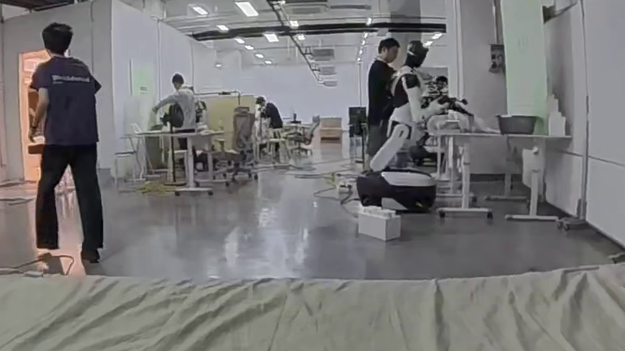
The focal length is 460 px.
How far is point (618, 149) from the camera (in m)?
2.519
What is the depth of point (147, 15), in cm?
740.3
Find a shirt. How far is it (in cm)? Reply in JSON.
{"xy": [383, 71], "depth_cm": 423.2}
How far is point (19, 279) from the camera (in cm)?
105.1
